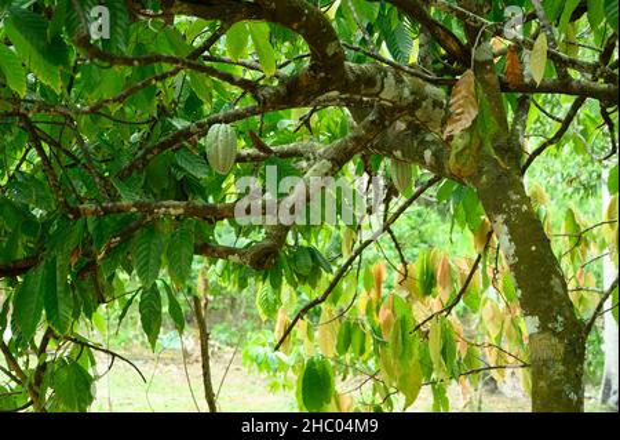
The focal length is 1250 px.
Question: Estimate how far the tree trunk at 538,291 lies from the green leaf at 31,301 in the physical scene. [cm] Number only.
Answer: 151.5

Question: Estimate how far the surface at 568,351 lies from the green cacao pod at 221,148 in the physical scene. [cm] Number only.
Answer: 125.3

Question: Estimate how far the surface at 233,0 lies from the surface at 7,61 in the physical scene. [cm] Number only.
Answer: 74.5

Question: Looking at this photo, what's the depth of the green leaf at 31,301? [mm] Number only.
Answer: 3790

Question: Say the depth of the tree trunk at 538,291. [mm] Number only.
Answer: 3661

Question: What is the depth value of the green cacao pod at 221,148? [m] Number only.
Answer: 3.989

